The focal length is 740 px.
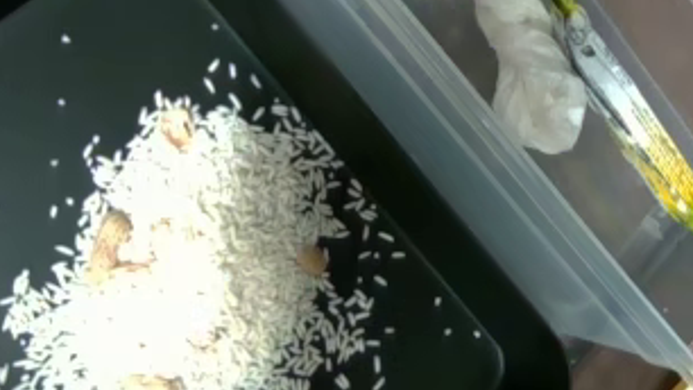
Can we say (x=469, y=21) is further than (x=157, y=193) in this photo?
Yes

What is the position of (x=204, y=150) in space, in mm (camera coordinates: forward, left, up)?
(299, 56, 18)

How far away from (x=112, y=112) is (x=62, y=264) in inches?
2.36

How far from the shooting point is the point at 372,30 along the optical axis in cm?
23.8

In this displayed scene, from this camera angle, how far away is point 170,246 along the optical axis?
29.2 cm

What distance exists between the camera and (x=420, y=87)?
9.52 inches

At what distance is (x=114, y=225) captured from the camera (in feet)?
0.941

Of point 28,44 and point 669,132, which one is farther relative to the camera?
point 669,132

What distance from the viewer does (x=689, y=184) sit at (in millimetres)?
324

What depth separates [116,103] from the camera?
0.291 meters

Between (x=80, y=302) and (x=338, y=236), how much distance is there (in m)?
0.103

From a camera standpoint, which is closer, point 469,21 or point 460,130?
point 460,130

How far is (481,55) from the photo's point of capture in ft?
1.102

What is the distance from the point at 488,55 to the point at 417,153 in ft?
0.268

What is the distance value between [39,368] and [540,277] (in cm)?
19.2

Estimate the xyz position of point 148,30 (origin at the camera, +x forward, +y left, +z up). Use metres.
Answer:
(0.297, 0.077, 0.064)

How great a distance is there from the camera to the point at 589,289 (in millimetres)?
259

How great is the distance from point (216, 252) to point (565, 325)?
5.92 inches

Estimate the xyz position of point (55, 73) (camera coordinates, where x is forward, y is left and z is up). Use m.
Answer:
(0.286, 0.108, 0.045)

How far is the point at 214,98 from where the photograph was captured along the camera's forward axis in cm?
30.2

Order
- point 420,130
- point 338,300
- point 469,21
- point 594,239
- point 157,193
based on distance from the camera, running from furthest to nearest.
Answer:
point 469,21 > point 338,300 > point 157,193 > point 420,130 > point 594,239

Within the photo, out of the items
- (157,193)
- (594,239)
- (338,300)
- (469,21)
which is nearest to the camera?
(594,239)

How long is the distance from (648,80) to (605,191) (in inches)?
2.27
